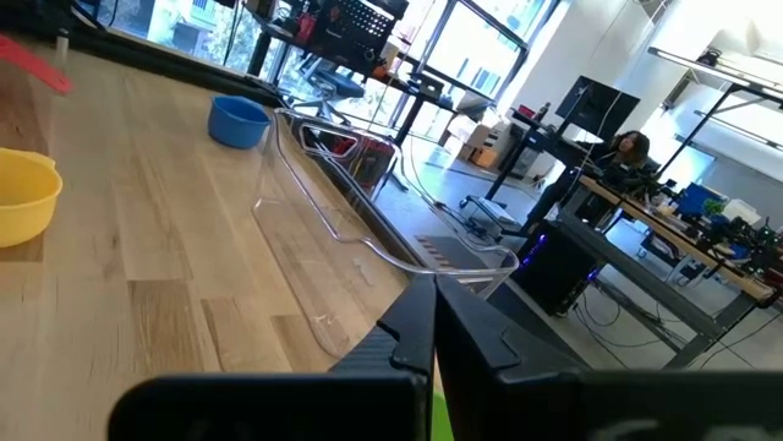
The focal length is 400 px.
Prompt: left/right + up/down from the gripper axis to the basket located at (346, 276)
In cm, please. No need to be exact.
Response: left: 7; down: 14

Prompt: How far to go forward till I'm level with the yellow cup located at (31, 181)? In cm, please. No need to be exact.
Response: 17

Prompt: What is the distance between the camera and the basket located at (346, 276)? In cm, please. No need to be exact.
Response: 41

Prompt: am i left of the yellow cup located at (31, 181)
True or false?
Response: false

